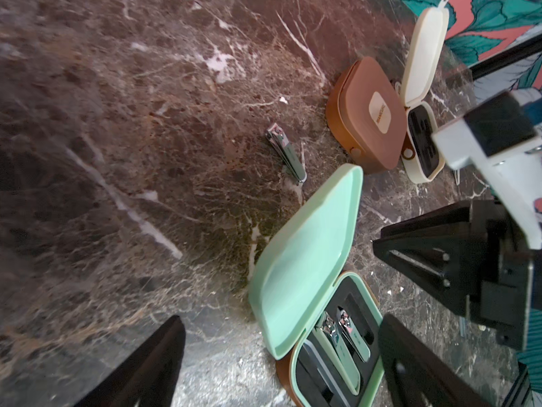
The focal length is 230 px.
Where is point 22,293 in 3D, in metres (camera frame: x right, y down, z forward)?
(-0.119, 0.040, 0.115)

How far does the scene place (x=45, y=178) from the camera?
123 mm

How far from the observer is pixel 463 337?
0.37 meters

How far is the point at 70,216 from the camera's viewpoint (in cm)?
12.7

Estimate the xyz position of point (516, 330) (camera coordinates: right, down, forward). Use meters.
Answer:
(0.152, 0.073, 0.136)

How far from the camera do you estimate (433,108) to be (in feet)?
1.37

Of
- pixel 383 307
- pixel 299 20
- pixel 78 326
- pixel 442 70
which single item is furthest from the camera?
pixel 442 70

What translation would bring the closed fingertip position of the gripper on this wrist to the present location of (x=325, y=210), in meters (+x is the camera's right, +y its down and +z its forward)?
(0.027, -0.044, 0.029)

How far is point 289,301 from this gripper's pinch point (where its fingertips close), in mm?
53

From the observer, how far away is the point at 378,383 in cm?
21.6

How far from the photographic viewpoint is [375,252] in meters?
0.22

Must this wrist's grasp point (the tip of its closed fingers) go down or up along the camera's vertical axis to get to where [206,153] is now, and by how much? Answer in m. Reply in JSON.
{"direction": "up", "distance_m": 0.083}

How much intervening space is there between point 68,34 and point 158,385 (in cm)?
17.8

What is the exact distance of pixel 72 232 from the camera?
0.13 metres

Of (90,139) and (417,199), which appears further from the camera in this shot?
(417,199)

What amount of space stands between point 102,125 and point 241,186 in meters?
0.09

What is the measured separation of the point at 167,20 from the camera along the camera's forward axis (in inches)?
6.50

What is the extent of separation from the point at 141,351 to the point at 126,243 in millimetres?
80

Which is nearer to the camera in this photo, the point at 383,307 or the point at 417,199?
the point at 383,307

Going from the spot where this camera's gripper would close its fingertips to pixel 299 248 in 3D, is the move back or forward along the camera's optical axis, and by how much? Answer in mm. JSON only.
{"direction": "forward", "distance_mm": 25}

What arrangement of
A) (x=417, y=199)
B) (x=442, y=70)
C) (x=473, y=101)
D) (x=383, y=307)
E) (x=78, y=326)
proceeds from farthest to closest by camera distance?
(x=473, y=101) → (x=442, y=70) → (x=417, y=199) → (x=383, y=307) → (x=78, y=326)

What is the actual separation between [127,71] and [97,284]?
0.12 m

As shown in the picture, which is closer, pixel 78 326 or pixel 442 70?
pixel 78 326

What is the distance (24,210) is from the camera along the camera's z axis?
11.8 centimetres

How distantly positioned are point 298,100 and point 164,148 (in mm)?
138

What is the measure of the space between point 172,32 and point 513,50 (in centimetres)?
83.1

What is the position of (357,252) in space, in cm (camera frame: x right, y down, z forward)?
(9.8, 5.1, 25.3)
